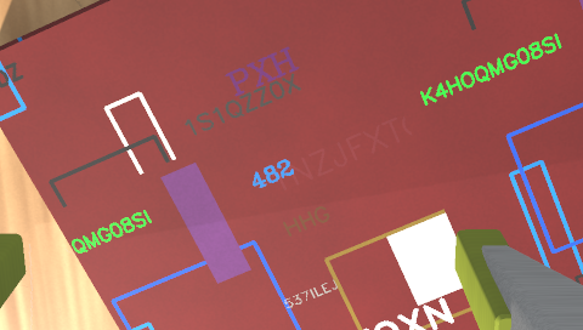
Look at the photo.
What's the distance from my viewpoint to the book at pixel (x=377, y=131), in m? 0.216 m
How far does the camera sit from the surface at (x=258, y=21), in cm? 20.6 cm
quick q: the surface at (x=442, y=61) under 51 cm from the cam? Yes
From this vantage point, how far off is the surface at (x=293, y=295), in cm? 23.2 cm
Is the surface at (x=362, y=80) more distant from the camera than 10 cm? Yes
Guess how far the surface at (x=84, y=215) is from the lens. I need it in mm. 224 mm
